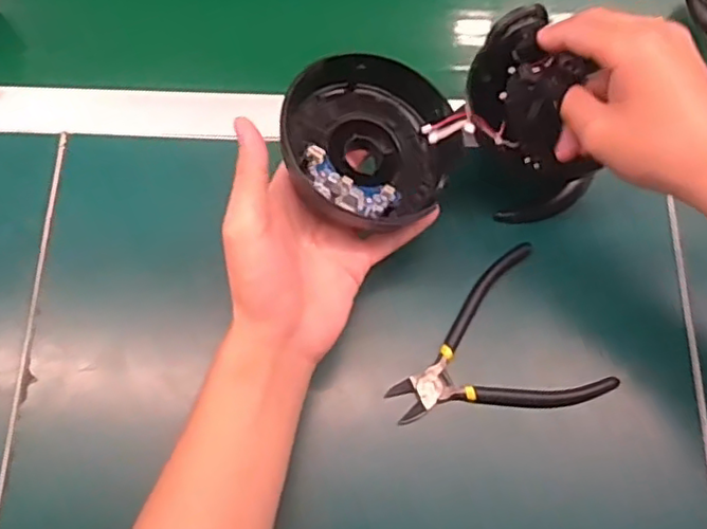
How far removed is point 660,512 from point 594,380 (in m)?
0.094

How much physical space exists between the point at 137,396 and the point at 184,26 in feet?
1.834

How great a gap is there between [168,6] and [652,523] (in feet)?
2.525

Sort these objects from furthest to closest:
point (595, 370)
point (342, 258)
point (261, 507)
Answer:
1. point (595, 370)
2. point (342, 258)
3. point (261, 507)

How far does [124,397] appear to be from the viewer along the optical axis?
47.5 cm

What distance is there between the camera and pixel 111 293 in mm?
493

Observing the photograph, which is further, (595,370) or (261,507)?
(595,370)

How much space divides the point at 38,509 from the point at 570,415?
0.361 m

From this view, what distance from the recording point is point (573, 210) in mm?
497

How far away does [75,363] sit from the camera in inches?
18.60

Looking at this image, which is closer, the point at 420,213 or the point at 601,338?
the point at 420,213

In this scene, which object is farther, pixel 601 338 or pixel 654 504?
pixel 601 338

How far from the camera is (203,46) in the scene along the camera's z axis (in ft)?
2.915

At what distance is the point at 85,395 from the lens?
1.538 ft

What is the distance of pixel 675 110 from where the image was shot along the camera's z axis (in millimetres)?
348

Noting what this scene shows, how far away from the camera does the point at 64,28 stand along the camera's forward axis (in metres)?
0.804

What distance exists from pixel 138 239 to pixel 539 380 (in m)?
0.311

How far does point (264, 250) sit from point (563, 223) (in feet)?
0.788

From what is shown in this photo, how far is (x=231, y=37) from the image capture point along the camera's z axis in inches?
35.27

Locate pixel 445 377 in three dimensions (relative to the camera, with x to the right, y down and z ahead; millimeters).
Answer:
(63, 77, 459)

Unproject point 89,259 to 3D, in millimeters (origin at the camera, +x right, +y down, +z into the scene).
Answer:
(-193, -3, 495)

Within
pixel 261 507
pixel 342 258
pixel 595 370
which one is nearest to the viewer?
pixel 261 507

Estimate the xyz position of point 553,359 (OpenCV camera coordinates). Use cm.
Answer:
(14.3, 6.8, 48.3)
